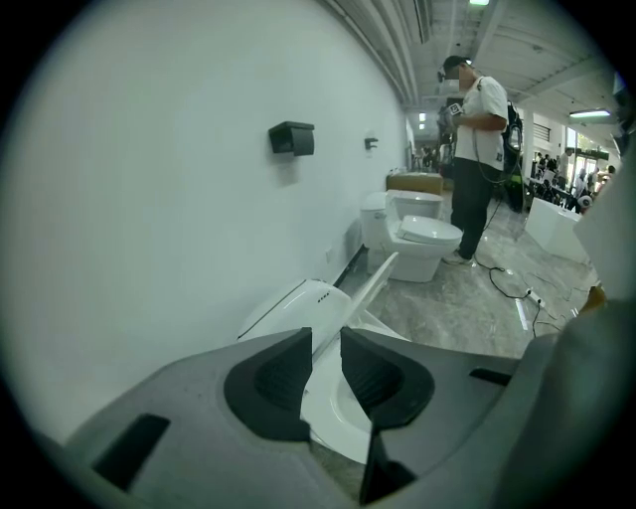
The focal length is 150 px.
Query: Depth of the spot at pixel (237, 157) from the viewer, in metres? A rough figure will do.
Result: Around 0.41 m.
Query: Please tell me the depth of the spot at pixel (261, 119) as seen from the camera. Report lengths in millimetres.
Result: Around 435 mm.
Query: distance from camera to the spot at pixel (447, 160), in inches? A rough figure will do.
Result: Around 128 in.
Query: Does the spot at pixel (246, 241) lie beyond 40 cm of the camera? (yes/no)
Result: Yes.
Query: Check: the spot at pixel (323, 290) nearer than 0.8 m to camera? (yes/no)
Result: Yes.
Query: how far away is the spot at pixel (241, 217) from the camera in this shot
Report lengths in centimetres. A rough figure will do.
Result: Around 48 cm.
